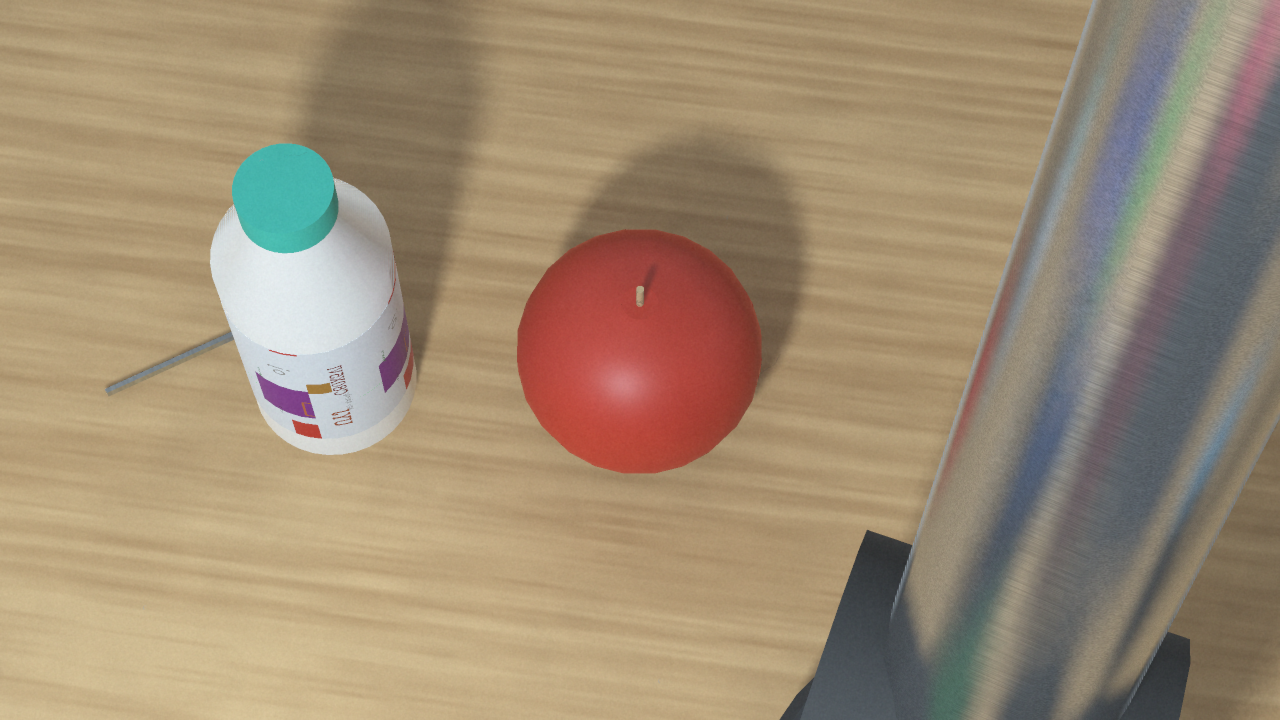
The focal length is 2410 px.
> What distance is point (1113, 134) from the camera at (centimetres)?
43.8 centimetres
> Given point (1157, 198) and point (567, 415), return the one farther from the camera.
point (567, 415)
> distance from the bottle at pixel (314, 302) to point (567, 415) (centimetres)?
9.5 centimetres
